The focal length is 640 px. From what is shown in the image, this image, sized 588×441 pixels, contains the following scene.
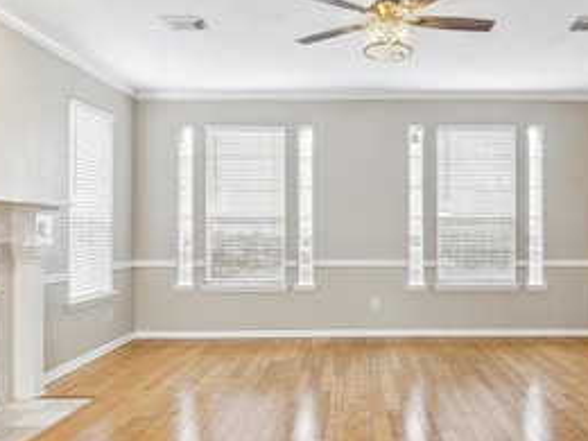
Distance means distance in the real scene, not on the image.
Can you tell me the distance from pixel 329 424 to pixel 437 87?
4.25 metres

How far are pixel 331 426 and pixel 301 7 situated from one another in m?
2.87

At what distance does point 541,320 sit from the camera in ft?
23.6

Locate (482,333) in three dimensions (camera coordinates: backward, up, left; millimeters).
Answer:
(-7213, -1328, -2230)

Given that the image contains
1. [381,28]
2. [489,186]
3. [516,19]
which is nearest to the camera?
[381,28]

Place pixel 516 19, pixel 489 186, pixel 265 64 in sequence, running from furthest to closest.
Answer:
1. pixel 489 186
2. pixel 265 64
3. pixel 516 19

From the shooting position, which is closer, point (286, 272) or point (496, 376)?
point (496, 376)

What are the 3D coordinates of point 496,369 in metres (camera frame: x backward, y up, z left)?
(-5.55, -1.35, -1.84)

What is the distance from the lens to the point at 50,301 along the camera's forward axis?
5592mm

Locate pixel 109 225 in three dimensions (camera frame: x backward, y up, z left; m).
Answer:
(-6.87, -0.06, 1.86)

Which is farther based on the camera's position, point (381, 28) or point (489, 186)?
point (489, 186)

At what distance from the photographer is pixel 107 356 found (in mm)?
6634

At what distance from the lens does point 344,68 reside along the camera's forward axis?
6.34 metres

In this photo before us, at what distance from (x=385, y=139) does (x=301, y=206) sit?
1252 millimetres

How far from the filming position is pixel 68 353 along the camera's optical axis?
5940 mm

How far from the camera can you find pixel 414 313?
7338mm

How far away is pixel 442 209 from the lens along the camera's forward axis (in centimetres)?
732

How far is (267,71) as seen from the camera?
6.44 metres

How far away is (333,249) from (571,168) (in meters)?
2.94

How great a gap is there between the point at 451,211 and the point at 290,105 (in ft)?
7.34

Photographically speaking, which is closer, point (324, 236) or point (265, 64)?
point (265, 64)

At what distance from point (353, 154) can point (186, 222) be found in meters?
2.08

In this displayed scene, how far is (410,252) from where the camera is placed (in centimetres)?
735
